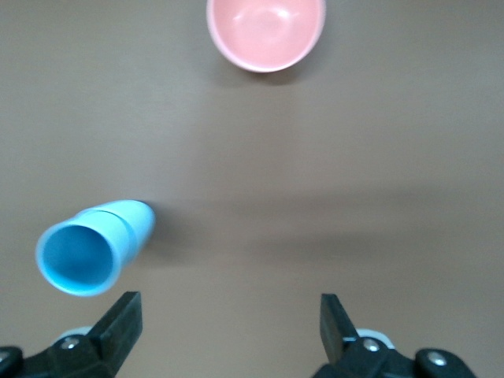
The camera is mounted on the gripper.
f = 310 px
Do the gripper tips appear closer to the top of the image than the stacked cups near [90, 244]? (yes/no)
No.

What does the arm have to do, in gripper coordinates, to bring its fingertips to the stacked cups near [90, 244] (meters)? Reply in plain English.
The hand-frame displacement from the fingertips to the stacked cups near [90, 244] is 0.187 m to the left, 0.030 m down and 0.206 m forward.

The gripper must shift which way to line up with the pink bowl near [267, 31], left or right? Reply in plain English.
From the hand's current position, the pink bowl near [267, 31] is to the right.

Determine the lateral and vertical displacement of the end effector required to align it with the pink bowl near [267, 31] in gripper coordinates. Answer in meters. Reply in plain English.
To line the gripper up with the pink bowl near [267, 31] in its own frame, it should move 0.031 m to the right and 0.240 m up.

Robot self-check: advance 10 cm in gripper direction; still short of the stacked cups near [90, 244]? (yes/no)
yes

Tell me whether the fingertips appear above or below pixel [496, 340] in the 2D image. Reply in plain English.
In the 2D image, the fingertips are above pixel [496, 340].

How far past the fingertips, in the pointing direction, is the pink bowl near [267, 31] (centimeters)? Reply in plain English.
The forward distance from the fingertips along the approach axis to the pink bowl near [267, 31] is 26.6 cm.

